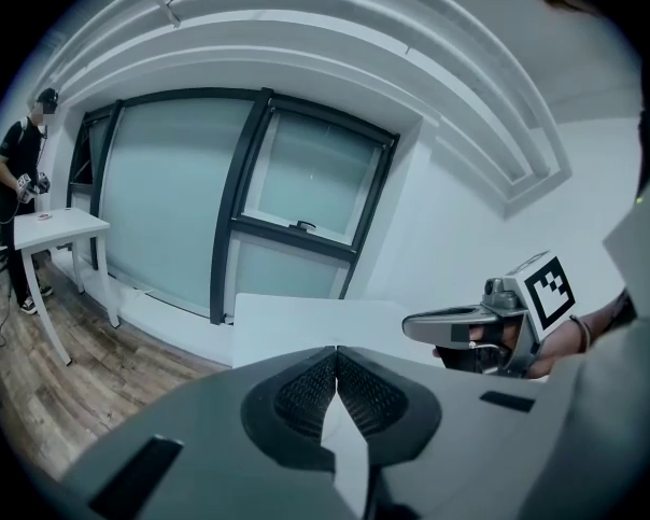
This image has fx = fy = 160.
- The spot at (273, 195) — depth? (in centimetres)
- The camera is 98.2 cm from the spot at (273, 195).
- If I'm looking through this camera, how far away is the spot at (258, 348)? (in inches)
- 12.4 in, roughly.
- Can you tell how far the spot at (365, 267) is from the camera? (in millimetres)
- Its depth is about 921 mm.
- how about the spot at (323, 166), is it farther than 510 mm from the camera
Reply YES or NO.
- YES
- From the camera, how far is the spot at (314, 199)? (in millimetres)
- The depth is 1009 mm.
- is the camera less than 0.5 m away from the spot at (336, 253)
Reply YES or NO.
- NO
